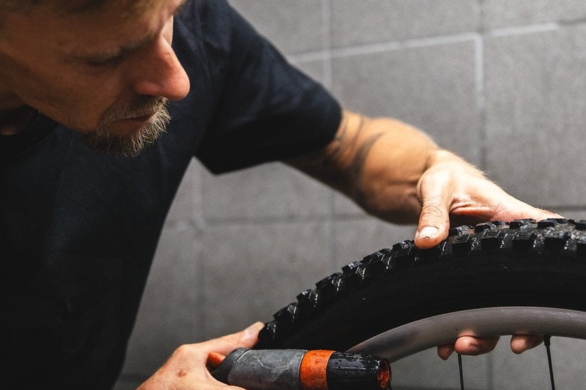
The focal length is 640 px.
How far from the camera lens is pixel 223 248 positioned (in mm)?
1560

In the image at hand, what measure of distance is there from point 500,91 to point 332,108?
443mm

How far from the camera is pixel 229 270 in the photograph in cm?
155

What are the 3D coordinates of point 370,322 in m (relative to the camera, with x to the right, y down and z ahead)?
(0.07, 0.11, 0.54)

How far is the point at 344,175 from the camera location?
1029 millimetres

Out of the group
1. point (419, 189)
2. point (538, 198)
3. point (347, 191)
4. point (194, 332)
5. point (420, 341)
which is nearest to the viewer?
point (420, 341)

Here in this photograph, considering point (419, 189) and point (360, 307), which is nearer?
point (360, 307)

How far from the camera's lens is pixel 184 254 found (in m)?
1.61

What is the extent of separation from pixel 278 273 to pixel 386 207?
0.58 m

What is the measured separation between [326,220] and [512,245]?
98cm

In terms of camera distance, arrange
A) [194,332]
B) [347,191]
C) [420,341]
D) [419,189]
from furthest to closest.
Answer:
[194,332], [347,191], [419,189], [420,341]

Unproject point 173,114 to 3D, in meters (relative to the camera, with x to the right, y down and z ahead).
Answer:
(-0.16, -0.11, 0.87)

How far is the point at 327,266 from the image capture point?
144 centimetres

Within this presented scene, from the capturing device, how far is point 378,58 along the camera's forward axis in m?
1.40

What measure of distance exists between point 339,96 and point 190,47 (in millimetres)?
606

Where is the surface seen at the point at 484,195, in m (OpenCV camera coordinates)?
(0.19, 0.00, 0.64)

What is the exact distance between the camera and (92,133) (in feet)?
2.22

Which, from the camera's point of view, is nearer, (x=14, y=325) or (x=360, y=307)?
(x=360, y=307)

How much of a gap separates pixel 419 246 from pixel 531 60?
0.89 meters

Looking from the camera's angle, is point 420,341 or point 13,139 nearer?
point 420,341

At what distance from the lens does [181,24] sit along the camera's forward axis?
0.89 m

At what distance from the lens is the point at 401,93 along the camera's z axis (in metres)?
1.38

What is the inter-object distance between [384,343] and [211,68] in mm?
517
